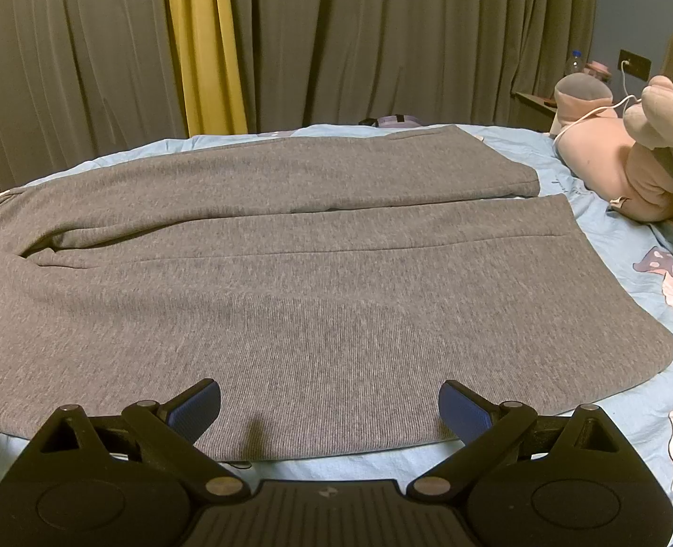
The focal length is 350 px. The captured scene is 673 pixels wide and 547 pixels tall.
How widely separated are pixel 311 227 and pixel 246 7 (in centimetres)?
92.5

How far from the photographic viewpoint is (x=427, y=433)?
171 mm

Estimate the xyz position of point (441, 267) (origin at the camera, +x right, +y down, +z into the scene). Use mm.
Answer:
(84, -5, 273)

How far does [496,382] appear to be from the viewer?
193 mm

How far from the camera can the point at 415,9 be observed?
86.2cm

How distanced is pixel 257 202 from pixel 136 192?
0.14 m

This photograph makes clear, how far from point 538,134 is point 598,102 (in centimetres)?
16.4

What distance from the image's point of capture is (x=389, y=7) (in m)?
0.86

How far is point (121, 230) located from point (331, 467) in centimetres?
29.2

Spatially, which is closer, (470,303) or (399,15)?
(470,303)

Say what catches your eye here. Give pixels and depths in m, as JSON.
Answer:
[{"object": "bottle", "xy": [577, 64], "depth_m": 0.920}]

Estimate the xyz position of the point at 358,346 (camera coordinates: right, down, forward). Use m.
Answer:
(0.014, 0.046, 0.217)

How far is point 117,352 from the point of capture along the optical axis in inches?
8.22

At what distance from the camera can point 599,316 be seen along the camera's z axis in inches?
8.91

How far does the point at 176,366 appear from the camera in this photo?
0.670 ft

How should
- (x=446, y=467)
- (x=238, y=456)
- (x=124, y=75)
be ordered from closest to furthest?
1. (x=446, y=467)
2. (x=238, y=456)
3. (x=124, y=75)

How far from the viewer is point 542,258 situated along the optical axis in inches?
11.08

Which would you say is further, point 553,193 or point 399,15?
point 399,15
